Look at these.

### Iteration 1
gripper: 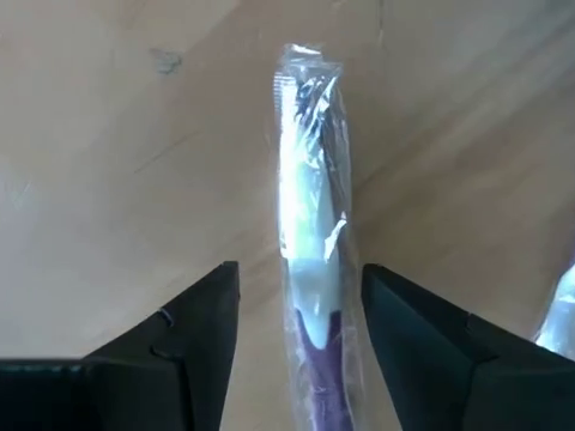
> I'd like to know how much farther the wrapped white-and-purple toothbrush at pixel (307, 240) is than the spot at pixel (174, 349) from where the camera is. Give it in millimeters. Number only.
37
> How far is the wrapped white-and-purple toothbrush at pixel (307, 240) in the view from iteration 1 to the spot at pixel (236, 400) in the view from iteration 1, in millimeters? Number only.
62

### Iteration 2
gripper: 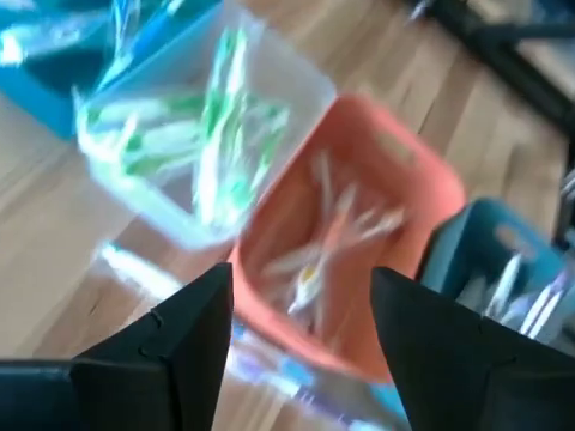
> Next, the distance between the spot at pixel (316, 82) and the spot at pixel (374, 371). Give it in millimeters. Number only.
237
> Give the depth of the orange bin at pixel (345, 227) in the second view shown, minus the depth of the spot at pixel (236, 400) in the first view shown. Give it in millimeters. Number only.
212
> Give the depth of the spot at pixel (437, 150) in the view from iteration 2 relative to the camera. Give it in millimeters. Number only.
482
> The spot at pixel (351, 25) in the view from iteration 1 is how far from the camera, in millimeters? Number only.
94
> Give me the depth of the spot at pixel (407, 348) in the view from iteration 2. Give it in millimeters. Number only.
82
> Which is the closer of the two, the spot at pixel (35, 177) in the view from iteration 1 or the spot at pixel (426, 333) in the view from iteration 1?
spot at pixel (426, 333) in the view from iteration 1
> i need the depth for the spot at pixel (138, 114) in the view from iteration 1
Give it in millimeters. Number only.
101
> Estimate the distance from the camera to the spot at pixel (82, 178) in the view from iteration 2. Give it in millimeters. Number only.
284
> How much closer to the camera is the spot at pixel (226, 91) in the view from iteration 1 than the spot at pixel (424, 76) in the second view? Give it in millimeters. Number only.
425
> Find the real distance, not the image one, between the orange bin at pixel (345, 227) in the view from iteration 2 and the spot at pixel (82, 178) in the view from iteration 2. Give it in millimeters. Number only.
213
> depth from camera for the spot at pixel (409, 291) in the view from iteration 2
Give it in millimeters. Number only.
86
